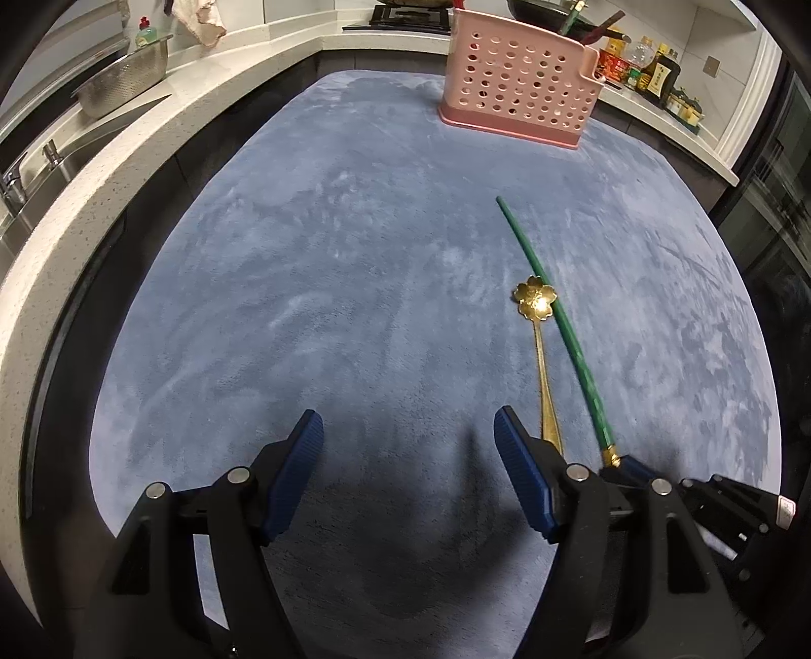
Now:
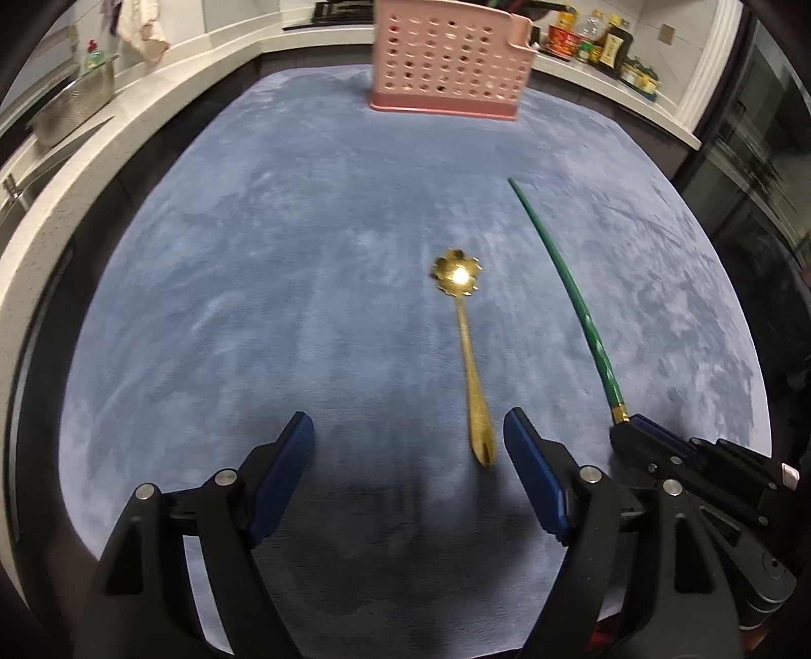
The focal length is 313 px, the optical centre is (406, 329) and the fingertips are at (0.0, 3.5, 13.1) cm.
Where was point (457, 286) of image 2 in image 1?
[536, 312]
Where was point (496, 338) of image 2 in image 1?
[567, 364]
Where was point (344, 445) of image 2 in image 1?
[427, 454]
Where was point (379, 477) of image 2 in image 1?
[458, 486]
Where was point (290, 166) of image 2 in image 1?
[368, 170]
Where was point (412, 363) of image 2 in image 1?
[495, 381]
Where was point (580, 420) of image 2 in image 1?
[629, 444]
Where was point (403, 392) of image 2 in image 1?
[486, 408]
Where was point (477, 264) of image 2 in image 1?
[553, 292]
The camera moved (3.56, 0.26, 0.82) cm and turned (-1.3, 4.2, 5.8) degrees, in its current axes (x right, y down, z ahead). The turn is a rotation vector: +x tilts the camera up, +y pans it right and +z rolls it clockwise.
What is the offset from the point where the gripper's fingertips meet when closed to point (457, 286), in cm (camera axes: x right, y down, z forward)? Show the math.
In image 1: (536, 312)
Lens distortion: too large to triangulate
Depth by eye ≈ 17.5 cm
Right of the camera = (x - centre x) × depth / focal length = (457 - 406) × 17.5 / 313 = 2.9 cm
Down from the camera = (y - centre y) × depth / focal length = (286 - 329) × 17.5 / 313 = -2.4 cm
Offset = (right, down, depth) - fingertips = (2.9, -2.4, 17.5) - (0.0, 3.5, 13.1) = (2.9, -5.9, 4.4) cm
Would closing now pinch that exact spot? no
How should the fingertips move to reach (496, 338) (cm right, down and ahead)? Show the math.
In image 1: (567, 364)
Lens distortion: too large to triangulate
Depth by eye ≈ 17.0 cm
Right of the camera ≈ 5.1 cm
Down from the camera ≈ 0.5 cm
Offset = (right, down, depth) - fingertips = (5.1, 0.5, 17.0) - (0.0, 3.5, 13.1) = (5.1, -3.0, 3.9) cm
Would closing now pinch that exact spot? no
